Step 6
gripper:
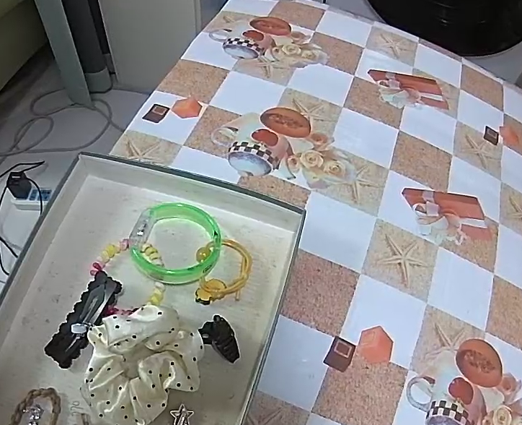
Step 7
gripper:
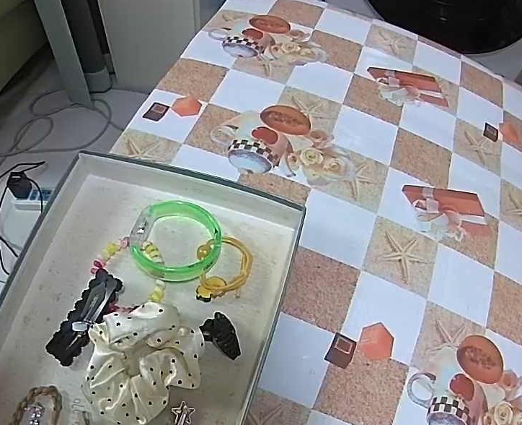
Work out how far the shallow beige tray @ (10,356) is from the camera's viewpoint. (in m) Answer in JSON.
{"value_m": 0.308}
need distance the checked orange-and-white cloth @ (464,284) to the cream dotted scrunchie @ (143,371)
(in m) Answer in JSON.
{"value_m": 0.299}
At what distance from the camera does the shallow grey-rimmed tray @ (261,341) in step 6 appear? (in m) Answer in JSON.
{"value_m": 0.339}
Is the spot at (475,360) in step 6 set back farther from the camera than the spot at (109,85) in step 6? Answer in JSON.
{"value": false}
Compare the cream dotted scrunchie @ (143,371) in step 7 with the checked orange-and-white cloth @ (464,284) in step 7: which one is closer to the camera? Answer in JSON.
{"value": "cream dotted scrunchie"}
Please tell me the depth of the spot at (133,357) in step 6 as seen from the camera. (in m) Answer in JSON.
{"value_m": 0.294}
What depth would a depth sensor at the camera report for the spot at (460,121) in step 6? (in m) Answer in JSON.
{"value_m": 0.507}
